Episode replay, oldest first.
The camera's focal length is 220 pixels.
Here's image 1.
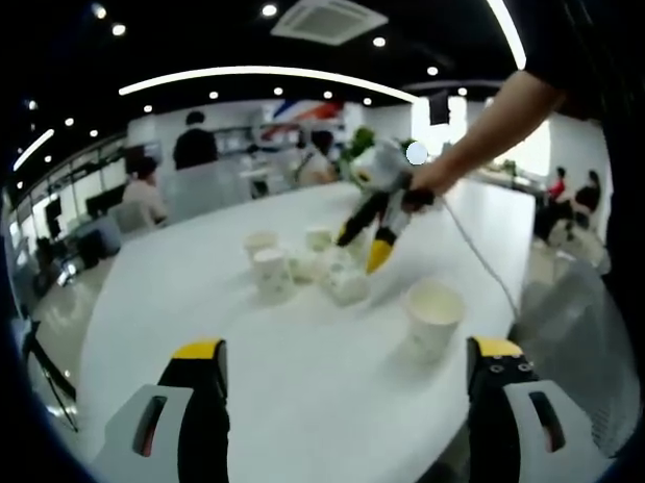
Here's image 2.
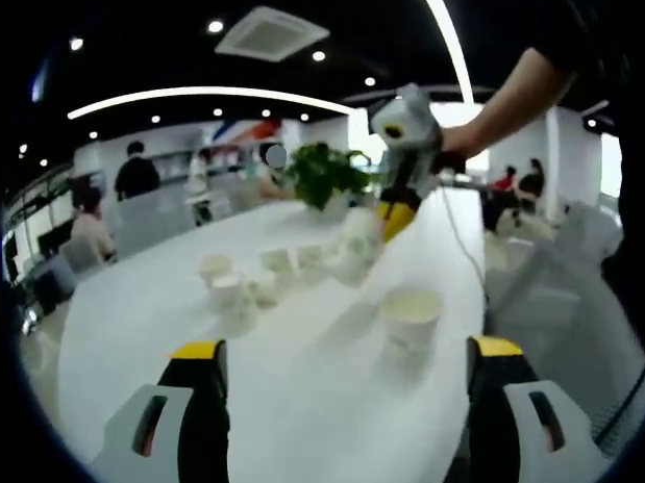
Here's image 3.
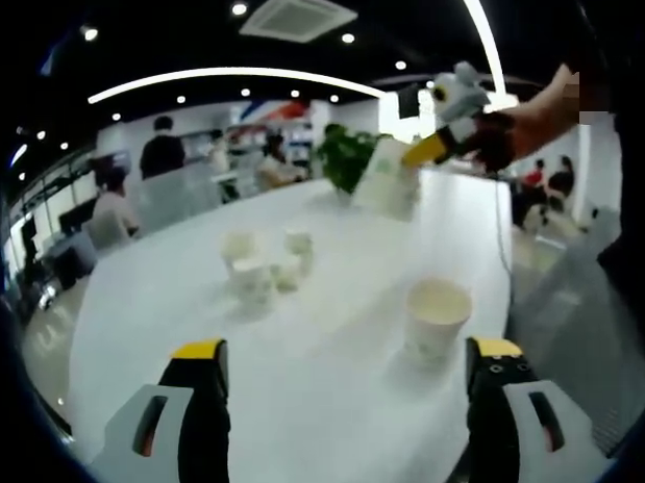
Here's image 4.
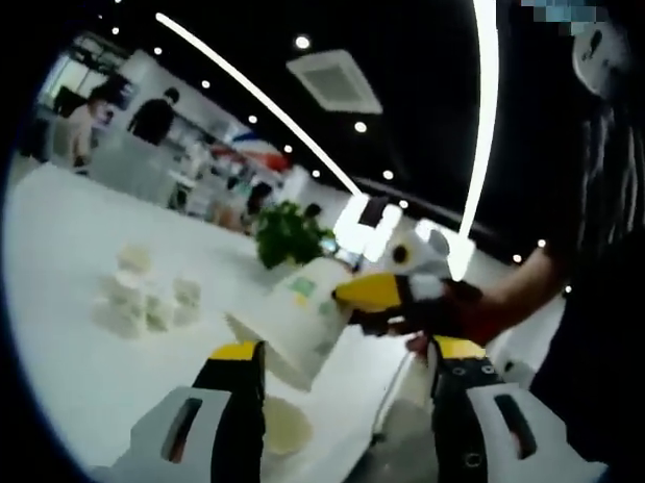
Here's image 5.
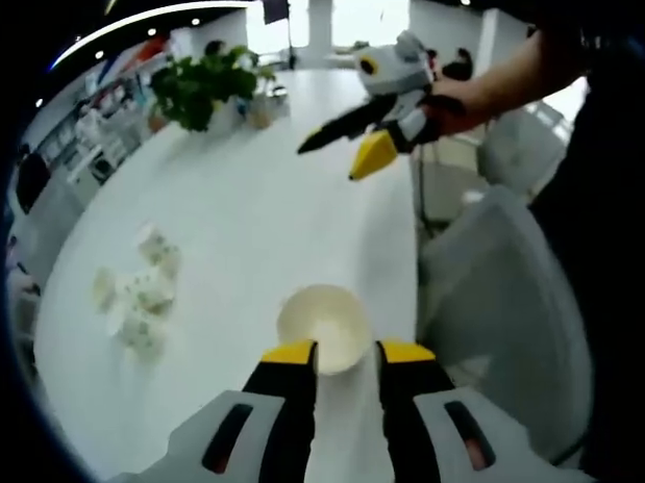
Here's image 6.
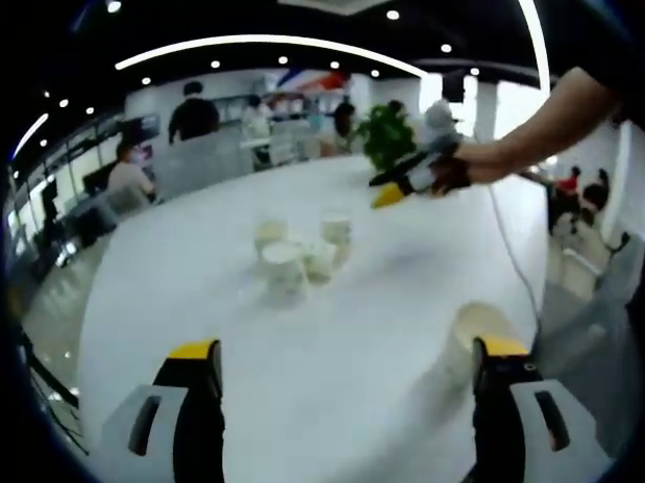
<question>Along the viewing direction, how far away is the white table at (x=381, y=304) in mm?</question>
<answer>316</answer>
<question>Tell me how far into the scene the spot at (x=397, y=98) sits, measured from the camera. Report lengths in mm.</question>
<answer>4626</answer>
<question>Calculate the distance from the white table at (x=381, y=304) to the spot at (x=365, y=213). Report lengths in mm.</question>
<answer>322</answer>
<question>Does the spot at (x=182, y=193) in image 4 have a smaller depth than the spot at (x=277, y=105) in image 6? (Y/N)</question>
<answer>Y.</answer>
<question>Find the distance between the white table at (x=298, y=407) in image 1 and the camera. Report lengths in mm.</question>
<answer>194</answer>
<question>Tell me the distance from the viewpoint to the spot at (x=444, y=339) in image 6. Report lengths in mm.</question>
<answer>247</answer>
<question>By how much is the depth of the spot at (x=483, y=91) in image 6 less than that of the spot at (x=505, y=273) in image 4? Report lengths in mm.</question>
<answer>949</answer>
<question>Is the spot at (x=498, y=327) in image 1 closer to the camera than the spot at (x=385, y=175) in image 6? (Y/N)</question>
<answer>Y.</answer>
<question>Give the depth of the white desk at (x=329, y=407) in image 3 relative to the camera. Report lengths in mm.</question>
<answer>185</answer>
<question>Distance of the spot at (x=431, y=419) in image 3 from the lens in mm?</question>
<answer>148</answer>
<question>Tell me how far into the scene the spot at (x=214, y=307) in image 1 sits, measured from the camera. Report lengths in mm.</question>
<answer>366</answer>
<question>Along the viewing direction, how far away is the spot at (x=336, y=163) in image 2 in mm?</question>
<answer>762</answer>
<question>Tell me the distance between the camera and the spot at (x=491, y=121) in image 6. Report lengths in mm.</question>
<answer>3209</answer>
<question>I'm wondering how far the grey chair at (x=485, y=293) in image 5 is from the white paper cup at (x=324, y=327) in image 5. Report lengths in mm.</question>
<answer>171</answer>
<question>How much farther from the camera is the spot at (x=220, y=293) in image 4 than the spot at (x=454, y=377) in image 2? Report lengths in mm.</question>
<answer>333</answer>
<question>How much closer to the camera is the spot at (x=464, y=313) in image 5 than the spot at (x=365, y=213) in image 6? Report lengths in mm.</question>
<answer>386</answer>
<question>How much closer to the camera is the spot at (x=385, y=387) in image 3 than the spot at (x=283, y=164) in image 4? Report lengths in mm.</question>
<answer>5550</answer>
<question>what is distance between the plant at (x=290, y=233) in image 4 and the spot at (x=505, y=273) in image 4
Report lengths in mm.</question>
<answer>5567</answer>
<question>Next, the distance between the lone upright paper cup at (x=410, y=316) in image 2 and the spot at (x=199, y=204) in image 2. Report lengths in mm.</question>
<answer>2873</answer>
